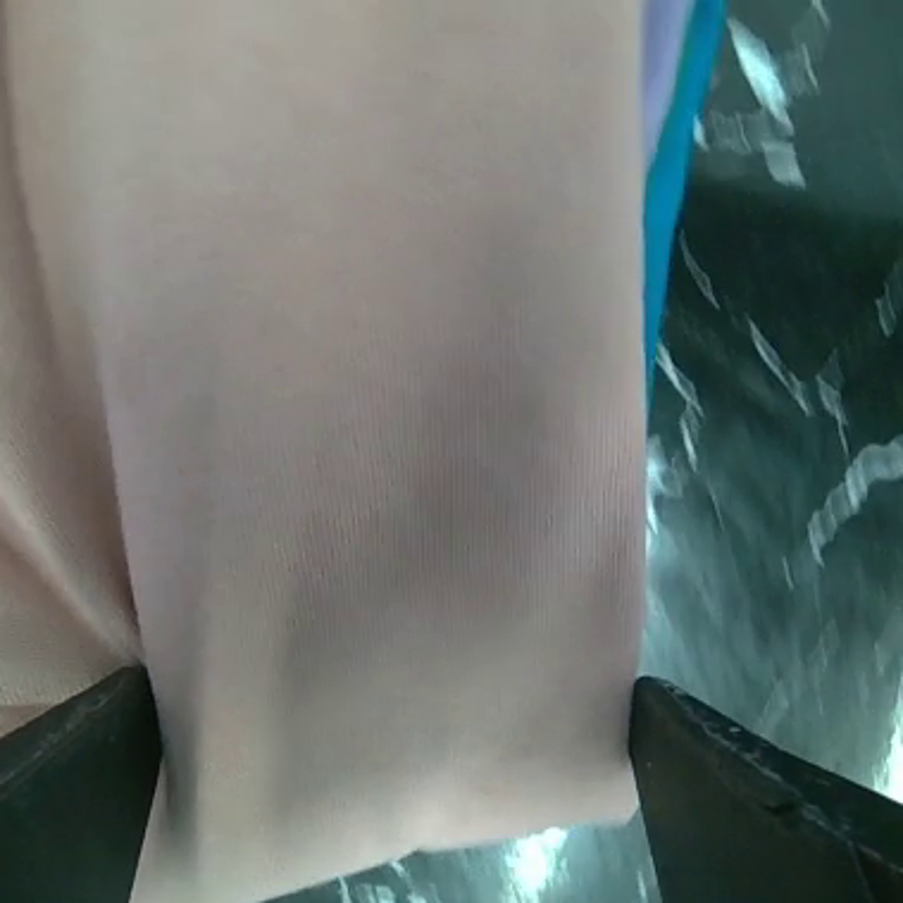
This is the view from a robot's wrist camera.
**Determine whether the cloth @ column 98, row 334 is positioned to the right of the gripper in the frame. True or false?**
False.

**What depth does the camera see the cloth @ column 98, row 334 at in centimetres? Round it.**
It's roughly 13 centimetres from the lens.

